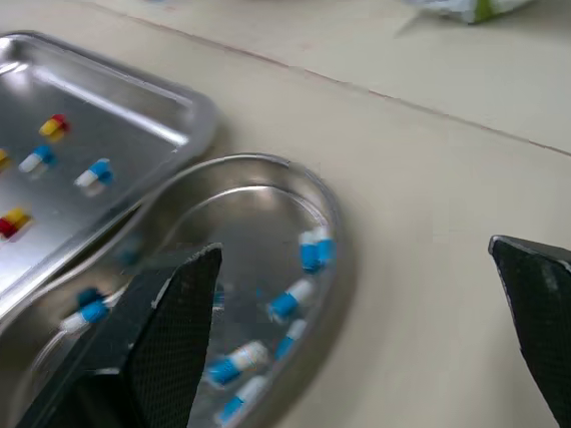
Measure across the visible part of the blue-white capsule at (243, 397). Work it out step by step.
Actual span ≈ 2.3 cm
Edges: (219, 422), (264, 376)
Span in the image = sqrt((264 - 219)^2 + (422 - 376)^2) = 64 px
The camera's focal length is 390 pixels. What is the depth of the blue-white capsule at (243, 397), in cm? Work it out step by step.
Depth = focal length * actual span / span in the image = 390 * 2.3 / 64 = 14.0 cm
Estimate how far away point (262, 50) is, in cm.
32.7
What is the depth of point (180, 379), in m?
0.072
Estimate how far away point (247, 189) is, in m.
0.215
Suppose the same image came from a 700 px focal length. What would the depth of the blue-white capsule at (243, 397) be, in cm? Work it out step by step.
Depth = focal length * actual span / span in the image = 700 * 2.3 / 64 = 25.2 cm
